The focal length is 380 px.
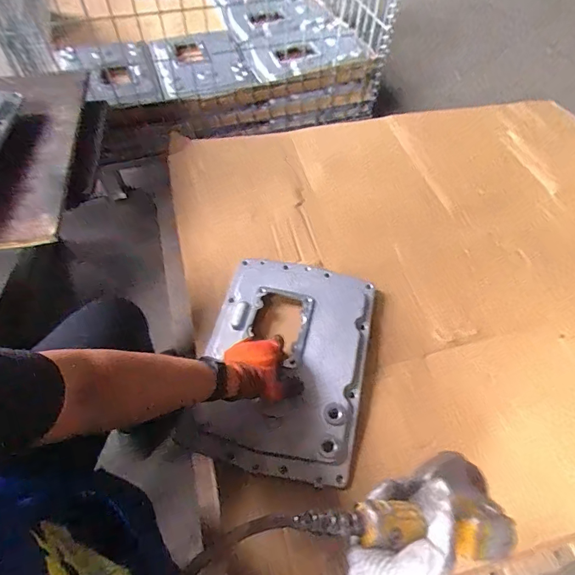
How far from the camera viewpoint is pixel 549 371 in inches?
27.99

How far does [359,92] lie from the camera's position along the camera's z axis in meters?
1.30

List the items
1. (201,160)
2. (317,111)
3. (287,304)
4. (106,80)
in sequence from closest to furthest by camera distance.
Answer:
(287,304), (201,160), (106,80), (317,111)

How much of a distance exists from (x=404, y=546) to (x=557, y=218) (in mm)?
878

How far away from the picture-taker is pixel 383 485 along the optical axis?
40.9 cm

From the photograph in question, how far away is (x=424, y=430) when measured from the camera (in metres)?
0.66

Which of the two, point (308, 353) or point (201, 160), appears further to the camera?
point (201, 160)

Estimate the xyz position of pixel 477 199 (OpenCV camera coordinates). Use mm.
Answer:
(456, -210, 920)

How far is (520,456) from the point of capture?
62.6 centimetres

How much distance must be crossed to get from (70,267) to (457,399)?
1.08 meters

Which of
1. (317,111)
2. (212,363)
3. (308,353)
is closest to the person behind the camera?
(212,363)

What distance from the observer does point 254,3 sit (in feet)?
4.02

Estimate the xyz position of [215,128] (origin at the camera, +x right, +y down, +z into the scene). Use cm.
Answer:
(-23.9, -52.9, 127.2)

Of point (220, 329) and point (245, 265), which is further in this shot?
point (245, 265)

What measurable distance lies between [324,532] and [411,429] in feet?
1.16

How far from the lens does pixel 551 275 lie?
2.734ft

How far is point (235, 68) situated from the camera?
1205 mm

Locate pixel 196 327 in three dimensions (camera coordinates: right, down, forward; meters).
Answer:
(-0.239, 0.105, 1.010)

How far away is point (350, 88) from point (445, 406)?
3.469 feet

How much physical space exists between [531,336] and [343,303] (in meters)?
0.38

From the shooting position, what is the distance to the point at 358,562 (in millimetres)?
350

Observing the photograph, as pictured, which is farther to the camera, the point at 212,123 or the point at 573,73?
the point at 573,73

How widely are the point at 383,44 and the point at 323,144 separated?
0.43m
